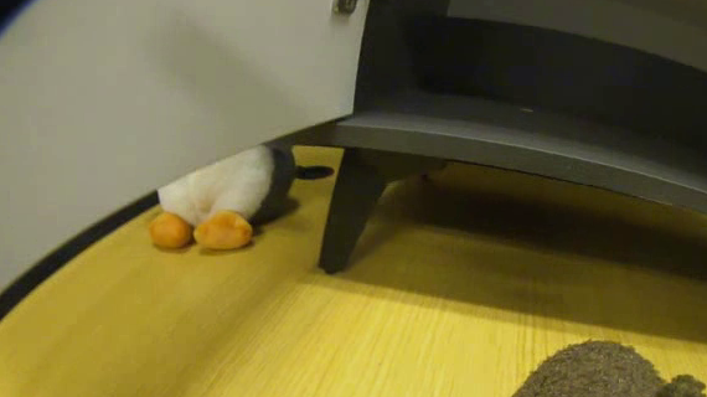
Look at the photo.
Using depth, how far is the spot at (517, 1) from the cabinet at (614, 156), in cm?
Approximately 27.4 centimeters.
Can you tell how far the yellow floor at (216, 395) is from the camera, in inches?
Estimated at 7.1 inches.
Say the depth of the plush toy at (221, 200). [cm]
It's roughly 32.0 centimeters from the lens.
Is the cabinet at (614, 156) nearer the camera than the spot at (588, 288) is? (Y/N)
Y.
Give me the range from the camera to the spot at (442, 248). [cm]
30.6 centimeters, roughly.
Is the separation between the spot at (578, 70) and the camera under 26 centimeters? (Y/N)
N.
